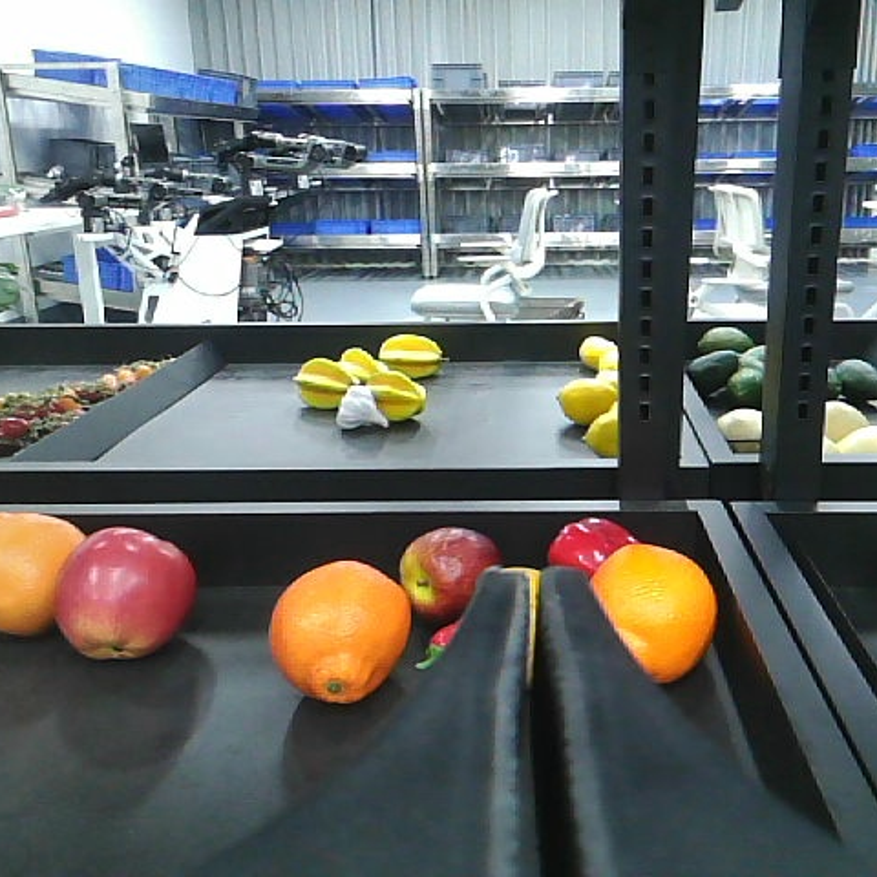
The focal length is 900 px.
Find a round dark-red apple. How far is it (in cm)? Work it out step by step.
Location: (126, 583)
Opposite edges: (126, 527), (126, 656)
Apparent span = 656 - 527 = 129 px
Physical span: about 9.2 cm
Distance from the camera = focal length * physical span / apparent span = 900 * 9.2 / 129 = 64.2 cm
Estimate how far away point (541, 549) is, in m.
0.767
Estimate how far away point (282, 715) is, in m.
0.604
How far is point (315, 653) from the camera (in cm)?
57.9
